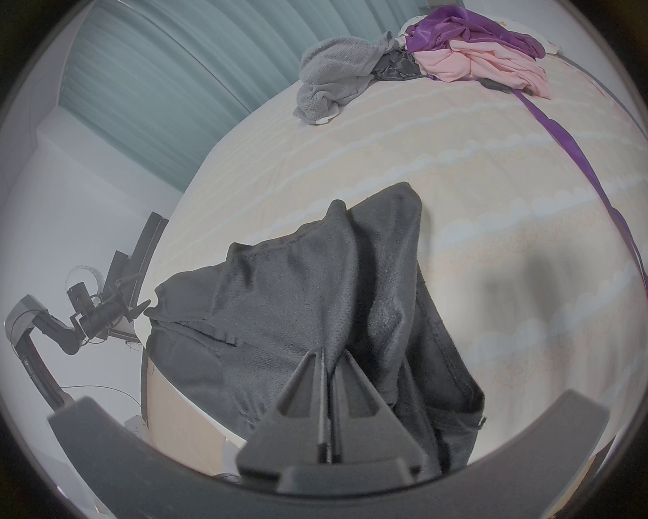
**Question:** checking depth order, the point at x=194, y=355 or the point at x=242, y=139 nearer the camera?
**Answer:** The point at x=194, y=355.

**Question:** The point at x=183, y=259 is how far from the point at x=435, y=237?
**Answer:** ~0.496 metres.

**Question:** Need depth of the point at x=467, y=276 from the camera.
**Answer:** ~0.090 metres.

**Question:** Looking at this photo, what's the depth of the point at x=183, y=259?
**Answer:** ~0.363 metres.

**Question:** Distance of the point at x=435, y=237 from the lens?
**Answer:** ~0.109 metres.

**Question:** Could you tell me how far apart the point at x=242, y=139 and the point at x=194, y=355 really are?
**Answer:** ~0.724 metres.

**Question:** I'd like the distance from the camera to the point at x=207, y=260.
**Answer:** ~0.274 metres.

